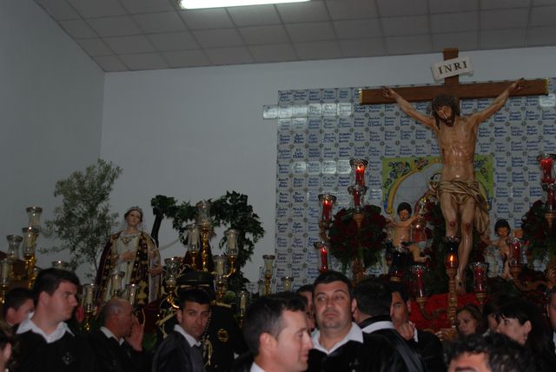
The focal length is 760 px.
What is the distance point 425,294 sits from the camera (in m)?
6.96

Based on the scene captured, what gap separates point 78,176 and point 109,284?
217 cm

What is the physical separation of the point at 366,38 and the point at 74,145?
502 centimetres

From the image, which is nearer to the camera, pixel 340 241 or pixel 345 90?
pixel 340 241

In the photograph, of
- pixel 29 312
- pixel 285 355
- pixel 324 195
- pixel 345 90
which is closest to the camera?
pixel 285 355

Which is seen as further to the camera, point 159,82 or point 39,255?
point 159,82

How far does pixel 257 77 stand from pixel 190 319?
853 centimetres

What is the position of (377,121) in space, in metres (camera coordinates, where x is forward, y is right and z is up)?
(12.35, 1.62, 1.06)

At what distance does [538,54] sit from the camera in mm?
12109

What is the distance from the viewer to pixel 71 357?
432cm

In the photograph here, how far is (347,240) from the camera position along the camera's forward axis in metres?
7.95

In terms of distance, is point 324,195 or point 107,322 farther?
point 324,195

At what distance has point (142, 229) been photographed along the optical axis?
10.6 meters

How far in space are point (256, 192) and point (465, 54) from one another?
161 inches

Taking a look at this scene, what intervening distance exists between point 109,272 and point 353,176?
4.32 metres

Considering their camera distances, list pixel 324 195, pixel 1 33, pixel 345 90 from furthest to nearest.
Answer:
pixel 345 90 > pixel 1 33 > pixel 324 195

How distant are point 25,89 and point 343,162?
16.5ft

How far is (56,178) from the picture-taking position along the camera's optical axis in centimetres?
1164

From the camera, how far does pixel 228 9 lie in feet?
37.7

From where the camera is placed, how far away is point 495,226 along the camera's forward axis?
34.2 feet

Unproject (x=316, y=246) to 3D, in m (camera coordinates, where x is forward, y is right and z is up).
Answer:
(7.91, 0.40, -0.63)

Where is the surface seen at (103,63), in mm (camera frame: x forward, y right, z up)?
(13273, -3055, 2141)

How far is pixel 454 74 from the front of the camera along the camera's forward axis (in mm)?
10062
